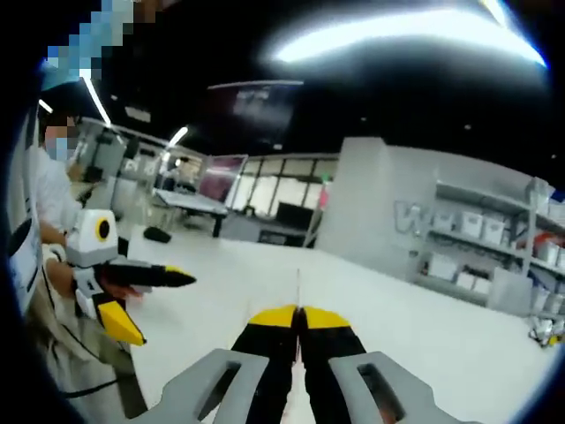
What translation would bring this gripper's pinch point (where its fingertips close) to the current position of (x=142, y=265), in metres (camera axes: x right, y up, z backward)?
(-0.218, -0.006, -0.060)

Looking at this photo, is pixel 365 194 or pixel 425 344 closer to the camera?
pixel 425 344

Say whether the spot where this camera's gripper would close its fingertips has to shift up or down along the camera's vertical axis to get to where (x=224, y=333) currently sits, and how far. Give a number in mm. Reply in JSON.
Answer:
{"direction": "down", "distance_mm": 109}

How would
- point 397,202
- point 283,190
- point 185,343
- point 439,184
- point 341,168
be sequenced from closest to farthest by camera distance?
point 185,343
point 439,184
point 397,202
point 341,168
point 283,190

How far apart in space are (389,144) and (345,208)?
1363mm

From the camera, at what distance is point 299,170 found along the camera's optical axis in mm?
4444

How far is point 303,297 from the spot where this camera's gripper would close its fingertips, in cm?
35.1

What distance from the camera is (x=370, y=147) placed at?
283.1cm

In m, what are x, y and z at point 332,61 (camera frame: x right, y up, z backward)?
(0.470, 1.964, -1.658)

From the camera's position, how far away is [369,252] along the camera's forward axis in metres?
2.236

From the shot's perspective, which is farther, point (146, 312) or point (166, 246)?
point (166, 246)

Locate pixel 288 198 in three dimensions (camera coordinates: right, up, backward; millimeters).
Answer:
(-145, 525, -4499)

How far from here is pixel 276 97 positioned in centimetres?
69.9

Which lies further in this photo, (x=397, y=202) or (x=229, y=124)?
(x=397, y=202)

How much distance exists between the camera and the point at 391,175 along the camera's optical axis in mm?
2610

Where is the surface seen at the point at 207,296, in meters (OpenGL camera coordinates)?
(-0.165, -0.144, -0.305)

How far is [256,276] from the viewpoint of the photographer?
49.8cm

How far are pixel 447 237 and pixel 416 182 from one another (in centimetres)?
95.1

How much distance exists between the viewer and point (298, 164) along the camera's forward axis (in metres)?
4.488

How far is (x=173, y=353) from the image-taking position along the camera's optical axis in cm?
14.0

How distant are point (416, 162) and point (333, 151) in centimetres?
185.8

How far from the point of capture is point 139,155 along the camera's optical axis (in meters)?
4.007

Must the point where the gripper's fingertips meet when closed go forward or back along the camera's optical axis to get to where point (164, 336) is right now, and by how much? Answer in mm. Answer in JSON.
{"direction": "forward", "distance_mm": 30}

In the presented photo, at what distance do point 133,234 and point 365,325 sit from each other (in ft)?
2.250

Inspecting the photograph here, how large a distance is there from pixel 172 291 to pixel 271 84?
880mm

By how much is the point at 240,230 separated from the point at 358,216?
180.0 centimetres

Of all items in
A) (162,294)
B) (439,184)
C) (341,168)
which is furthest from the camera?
(341,168)
